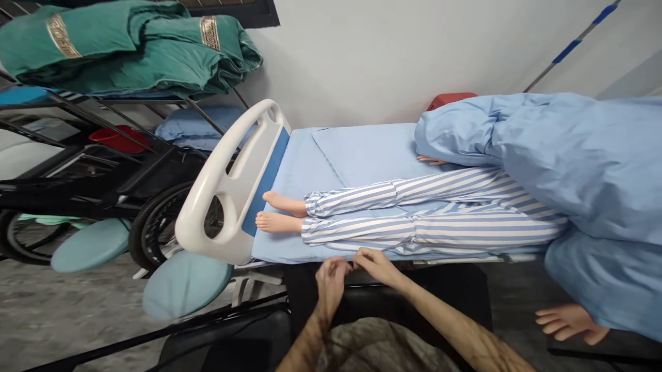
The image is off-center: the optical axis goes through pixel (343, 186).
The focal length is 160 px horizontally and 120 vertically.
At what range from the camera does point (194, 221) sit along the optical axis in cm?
35.0

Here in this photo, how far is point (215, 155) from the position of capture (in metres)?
0.431

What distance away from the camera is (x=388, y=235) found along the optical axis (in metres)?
0.466

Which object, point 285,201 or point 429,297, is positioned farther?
point 285,201

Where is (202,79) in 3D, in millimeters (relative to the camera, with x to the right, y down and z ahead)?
(-586, -588, 668)

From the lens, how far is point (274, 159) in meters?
0.723

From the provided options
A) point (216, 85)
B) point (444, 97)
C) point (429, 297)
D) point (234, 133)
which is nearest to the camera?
point (429, 297)

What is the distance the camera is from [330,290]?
0.324 m

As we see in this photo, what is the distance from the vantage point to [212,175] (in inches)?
15.87

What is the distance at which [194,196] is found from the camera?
0.370m

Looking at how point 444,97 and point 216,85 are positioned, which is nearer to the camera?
point 216,85

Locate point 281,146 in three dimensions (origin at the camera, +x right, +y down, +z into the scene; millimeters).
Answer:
(-312, -268, 816)

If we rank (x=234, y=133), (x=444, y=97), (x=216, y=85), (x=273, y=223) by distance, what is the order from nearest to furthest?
(x=273, y=223), (x=234, y=133), (x=216, y=85), (x=444, y=97)

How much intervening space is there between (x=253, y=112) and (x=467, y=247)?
2.995 feet

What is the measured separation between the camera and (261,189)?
0.612m

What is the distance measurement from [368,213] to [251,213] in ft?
1.333

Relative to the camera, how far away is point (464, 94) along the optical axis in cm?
106.4

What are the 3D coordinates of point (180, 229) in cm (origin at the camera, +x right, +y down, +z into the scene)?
(-34.5, 12.0, 34.0)

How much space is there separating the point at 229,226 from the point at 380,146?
75.6 cm

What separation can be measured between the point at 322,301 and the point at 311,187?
0.484 metres

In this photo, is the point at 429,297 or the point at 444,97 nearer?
the point at 429,297

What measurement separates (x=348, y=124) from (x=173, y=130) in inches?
50.06

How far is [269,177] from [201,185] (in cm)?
29.2
